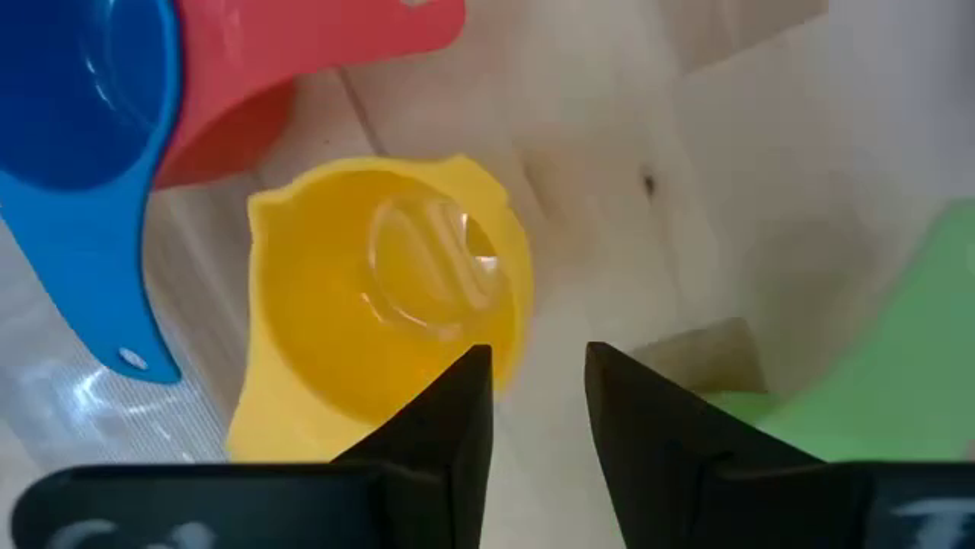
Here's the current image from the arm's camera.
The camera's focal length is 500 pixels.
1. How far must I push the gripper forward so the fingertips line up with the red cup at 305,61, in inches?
1.0 in
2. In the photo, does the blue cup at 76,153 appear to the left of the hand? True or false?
true
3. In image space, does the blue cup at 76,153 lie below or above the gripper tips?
above
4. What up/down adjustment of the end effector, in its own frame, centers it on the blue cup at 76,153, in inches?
1.6 in up
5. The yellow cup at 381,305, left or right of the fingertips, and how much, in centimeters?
4.9 cm left
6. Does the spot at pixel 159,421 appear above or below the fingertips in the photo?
below
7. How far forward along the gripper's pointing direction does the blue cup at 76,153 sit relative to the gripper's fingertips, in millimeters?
51 mm
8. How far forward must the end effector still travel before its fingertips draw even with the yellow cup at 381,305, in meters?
0.061 m
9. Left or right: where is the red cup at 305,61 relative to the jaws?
left
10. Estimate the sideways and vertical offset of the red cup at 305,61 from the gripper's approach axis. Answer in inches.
2.1 in left, 2.5 in up
